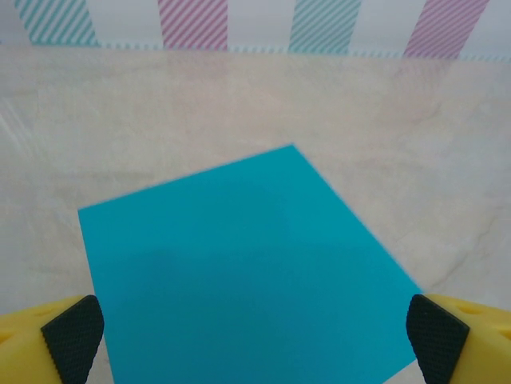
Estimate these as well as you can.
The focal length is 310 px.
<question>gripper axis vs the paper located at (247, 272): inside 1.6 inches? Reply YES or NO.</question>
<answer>NO</answer>
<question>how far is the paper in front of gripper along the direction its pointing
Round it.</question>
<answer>~4 inches</answer>
